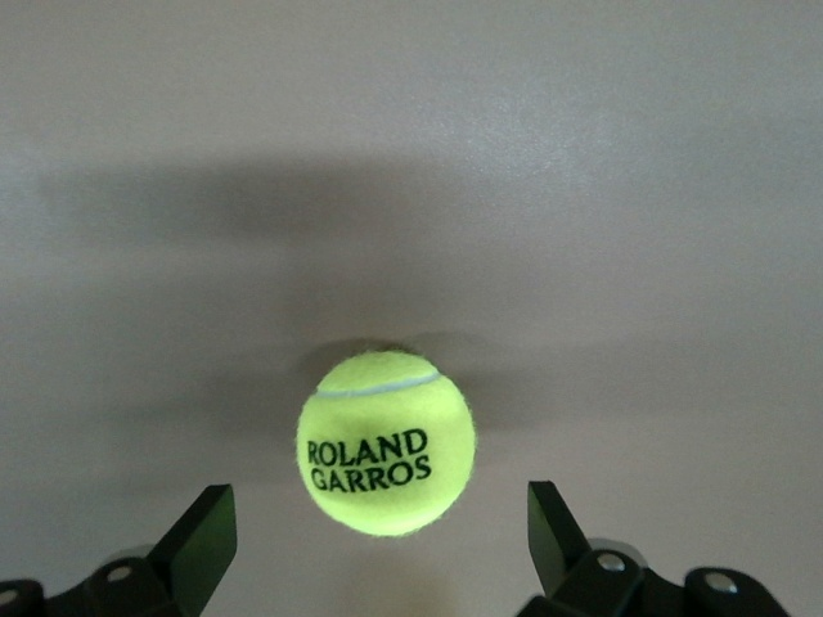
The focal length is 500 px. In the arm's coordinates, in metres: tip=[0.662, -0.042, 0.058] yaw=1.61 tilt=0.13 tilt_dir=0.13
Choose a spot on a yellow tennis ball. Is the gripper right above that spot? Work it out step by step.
Yellow tennis ball: pixel (386, 440)
Spot straight below the gripper: (381, 490)
Gap right in the image ≈ 0.002 m
Gap up in the image ≈ 0.017 m
Image right, in the arm's axes = (cos(yaw), sin(yaw)) = (cos(1.61), sin(1.61)) = (-0.039, 0.999)
Image up, in the arm's axes = (-sin(yaw), cos(yaw)) = (-0.999, -0.039)
Move = gap right × image right + gap up × image up = 0.002 × (-0.039, 0.999) + 0.017 × (-0.999, -0.039) = (-0.017, 0.001) m
New position = tip + move = (0.662, -0.042) + (-0.017, 0.001) = (0.645, -0.041) m
Length of the move = √((-0.017)² + 0.001²) = 0.017 m
Lined up (within 0.02 m)? 0.017 < 0.02, so yes
